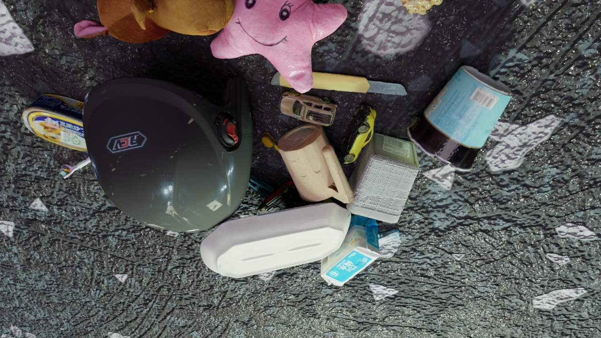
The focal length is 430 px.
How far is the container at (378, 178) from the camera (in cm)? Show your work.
Opposite edges: (398, 138), (367, 217)
Physical span ≈ 13.8 cm
Apparent span = √((398 − 367)² + (217 − 138)²) = 85 px
Distance = focal length × physical span ÷ apparent span = 430 × 13.8 ÷ 85 = 69.8 cm
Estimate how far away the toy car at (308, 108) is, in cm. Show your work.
Opposite edges: (280, 101), (335, 114)
Physical span ≈ 9.0 cm
Apparent span = √((335 − 280)² + (114 − 101)²) = 57 px
Distance = focal length × physical span ÷ apparent span = 430 × 9.0 ÷ 57 = 67.9 cm
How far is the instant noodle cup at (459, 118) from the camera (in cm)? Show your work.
Opposite edges: (482, 73), (434, 158)
Physical span ≈ 13.9 cm
Apparent span = √((482 − 434)² + (158 − 73)²) = 98 px
Distance = focal length × physical span ÷ apparent span = 430 × 13.9 ÷ 98 = 61.0 cm
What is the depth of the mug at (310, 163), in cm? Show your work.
Opposite edges: (308, 123), (345, 203)
Physical span ≈ 14.2 cm
Apparent span = √((345 − 308)² + (203 − 123)²) = 88 px
Distance = focal length × physical span ÷ apparent span = 430 × 14.2 ÷ 88 = 69.4 cm
